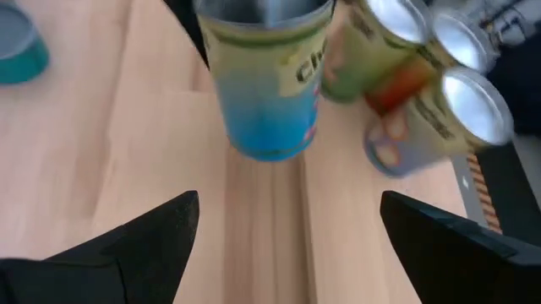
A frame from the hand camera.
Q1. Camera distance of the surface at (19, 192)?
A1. about 0.218 m

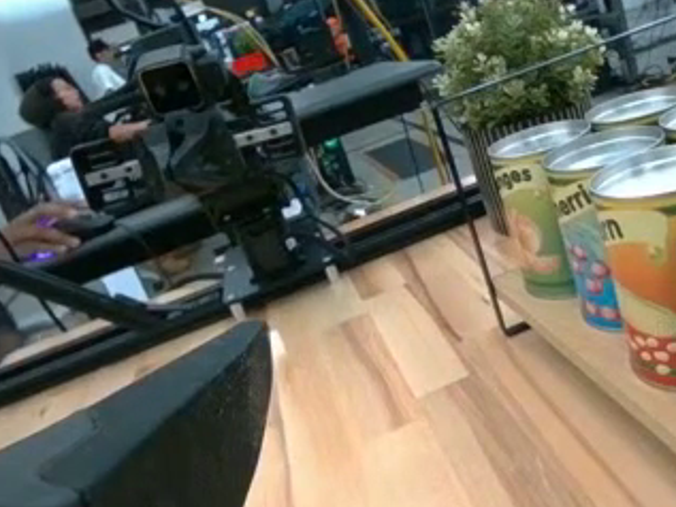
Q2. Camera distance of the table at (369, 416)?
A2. about 0.479 m

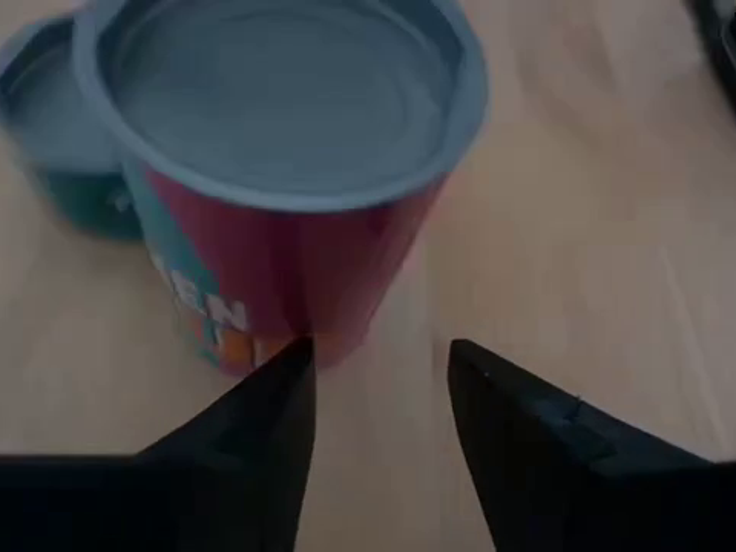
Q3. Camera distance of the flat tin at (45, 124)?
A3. about 0.131 m

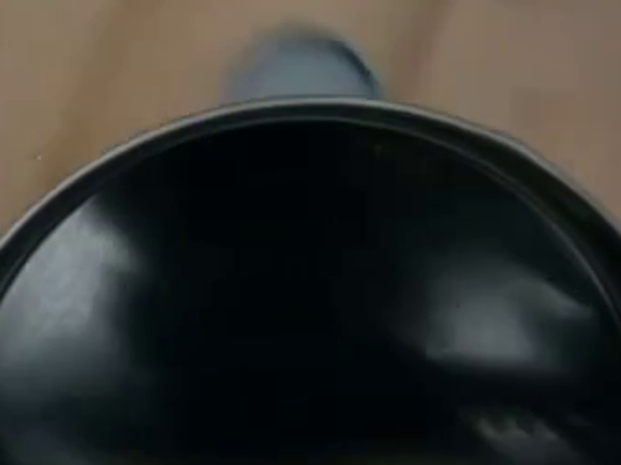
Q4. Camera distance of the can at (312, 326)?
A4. about 0.077 m

